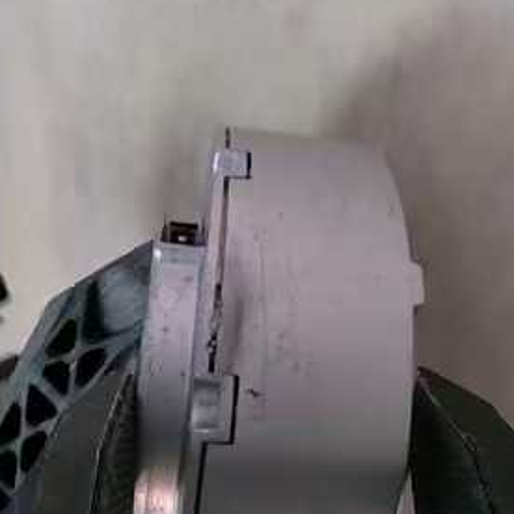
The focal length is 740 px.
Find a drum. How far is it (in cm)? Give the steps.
Position in the image: (297, 362)
Endpoints: (140, 401), (411, 423)
Size in pixels = sqrt((411 - 140)^2 + (423 - 401)^2) = 272 px
Physical size: about 3.3 cm
Distance = focal length * physical size / size in pixels = 740 * 3.3 / 272 = 9.0 cm
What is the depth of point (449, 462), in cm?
8.2
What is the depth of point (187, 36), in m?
0.270
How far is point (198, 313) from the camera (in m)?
0.088
